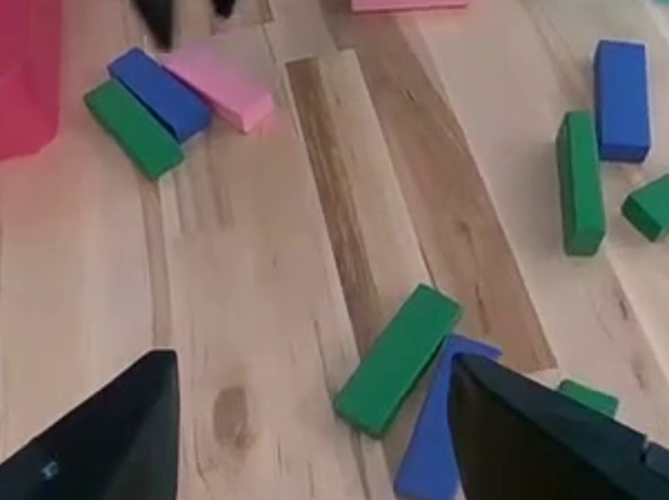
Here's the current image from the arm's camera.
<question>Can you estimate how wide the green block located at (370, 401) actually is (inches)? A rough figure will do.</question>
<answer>That'd be about 1 in.</answer>
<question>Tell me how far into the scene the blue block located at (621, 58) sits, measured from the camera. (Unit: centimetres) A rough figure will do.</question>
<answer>Depth: 40 cm.</answer>
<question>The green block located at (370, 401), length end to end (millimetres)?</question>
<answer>Around 73 mm, longest side.</answer>
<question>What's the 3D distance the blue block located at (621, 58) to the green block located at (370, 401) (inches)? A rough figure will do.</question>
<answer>Looks like 10 in.</answer>
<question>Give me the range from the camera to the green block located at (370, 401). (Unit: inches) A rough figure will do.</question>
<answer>The camera is 13 in from the green block located at (370, 401).</answer>
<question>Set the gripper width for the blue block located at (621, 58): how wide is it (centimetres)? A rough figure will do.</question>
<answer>The blue block located at (621, 58): about 3 cm.</answer>
